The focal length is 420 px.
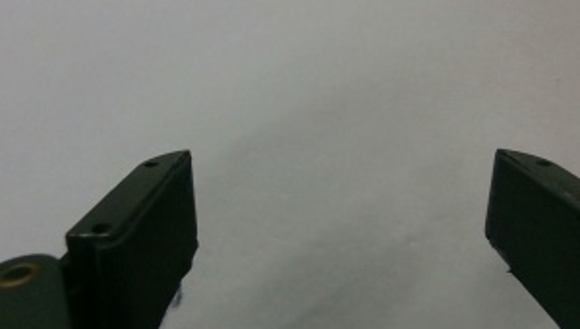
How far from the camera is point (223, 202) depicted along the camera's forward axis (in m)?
0.15

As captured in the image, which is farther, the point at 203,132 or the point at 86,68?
the point at 86,68

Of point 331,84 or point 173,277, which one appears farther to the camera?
point 331,84

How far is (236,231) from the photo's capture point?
0.14m

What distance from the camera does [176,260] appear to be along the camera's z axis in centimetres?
8.7

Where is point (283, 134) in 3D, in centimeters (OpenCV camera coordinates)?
(-0.2, -1.1, 15.9)

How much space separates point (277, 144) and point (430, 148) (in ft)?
0.18

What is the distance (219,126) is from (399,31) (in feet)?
0.28

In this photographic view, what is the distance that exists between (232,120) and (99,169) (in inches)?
2.16

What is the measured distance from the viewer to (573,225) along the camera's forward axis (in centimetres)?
7.1

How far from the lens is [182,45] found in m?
0.19

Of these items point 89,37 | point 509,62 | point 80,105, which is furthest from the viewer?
point 89,37

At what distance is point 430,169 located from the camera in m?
0.14

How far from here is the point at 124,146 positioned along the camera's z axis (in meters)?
0.17

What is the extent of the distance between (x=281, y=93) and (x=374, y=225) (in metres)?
0.07

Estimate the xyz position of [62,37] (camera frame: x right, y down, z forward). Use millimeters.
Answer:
(-112, -63, 209)

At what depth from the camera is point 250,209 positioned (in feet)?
0.48

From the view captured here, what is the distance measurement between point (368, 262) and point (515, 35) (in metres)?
0.11

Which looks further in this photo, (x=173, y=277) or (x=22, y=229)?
(x=22, y=229)

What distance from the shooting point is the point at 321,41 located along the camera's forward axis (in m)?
0.18

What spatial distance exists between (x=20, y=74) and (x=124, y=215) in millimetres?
171

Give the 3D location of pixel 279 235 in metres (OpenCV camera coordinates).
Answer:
(-0.003, 0.023, 0.140)

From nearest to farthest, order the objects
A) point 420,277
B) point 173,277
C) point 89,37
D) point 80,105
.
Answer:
point 173,277
point 420,277
point 80,105
point 89,37
